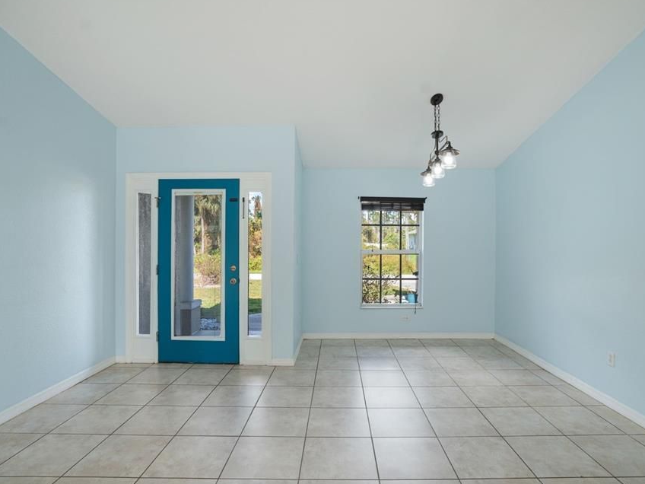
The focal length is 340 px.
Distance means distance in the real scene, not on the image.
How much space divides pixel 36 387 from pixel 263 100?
10.6 feet

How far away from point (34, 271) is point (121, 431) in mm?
1530

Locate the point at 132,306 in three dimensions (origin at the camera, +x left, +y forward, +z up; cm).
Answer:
(214, 398, -74)

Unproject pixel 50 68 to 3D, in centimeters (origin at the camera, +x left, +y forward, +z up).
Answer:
(233, 309, 149)

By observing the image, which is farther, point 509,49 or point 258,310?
point 258,310

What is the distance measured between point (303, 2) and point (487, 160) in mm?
3447

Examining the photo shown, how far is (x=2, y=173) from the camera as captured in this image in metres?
2.68

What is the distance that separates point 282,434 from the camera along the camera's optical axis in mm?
2393

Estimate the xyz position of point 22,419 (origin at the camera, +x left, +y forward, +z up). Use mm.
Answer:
(2263, 2676, -1349)

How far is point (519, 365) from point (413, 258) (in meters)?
2.02

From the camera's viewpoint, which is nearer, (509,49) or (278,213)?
(509,49)

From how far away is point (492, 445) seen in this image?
220 cm

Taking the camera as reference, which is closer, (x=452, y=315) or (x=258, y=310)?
(x=258, y=310)

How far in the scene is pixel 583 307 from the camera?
314cm

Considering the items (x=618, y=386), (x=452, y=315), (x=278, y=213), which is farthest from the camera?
(x=452, y=315)

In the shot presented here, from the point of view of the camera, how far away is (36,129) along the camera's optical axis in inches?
117

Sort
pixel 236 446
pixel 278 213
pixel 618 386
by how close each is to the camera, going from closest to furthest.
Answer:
pixel 236 446 < pixel 618 386 < pixel 278 213

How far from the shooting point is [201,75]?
3208 mm

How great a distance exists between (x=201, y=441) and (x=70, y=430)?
997mm

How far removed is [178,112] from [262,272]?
1922mm

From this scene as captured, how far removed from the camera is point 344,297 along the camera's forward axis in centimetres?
506

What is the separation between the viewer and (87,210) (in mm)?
3595

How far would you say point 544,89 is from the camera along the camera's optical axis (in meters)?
3.23
